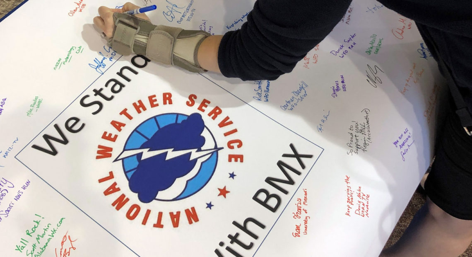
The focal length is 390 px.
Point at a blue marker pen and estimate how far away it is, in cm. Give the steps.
Pixel: (141, 10)
Edge pixels: (123, 13), (157, 6)
Apparent size = sqrt((157 - 123)^2 + (13 - 6)^2) = 35 px
Actual size ≈ 6.0 cm
Depth = focal length * actual size / apparent size = 390 * 6.0 / 35 = 66.9 cm
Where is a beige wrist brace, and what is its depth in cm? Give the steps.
Pixel: (157, 42)
Edge pixels: (114, 30), (196, 52)
Apparent size = sqrt((196 - 114)^2 + (52 - 30)^2) = 85 px
Actual size ≈ 15.1 cm
Depth = focal length * actual size / apparent size = 390 * 15.1 / 85 = 69.3 cm
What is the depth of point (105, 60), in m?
0.717
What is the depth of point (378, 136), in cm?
67.6
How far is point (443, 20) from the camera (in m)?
0.494
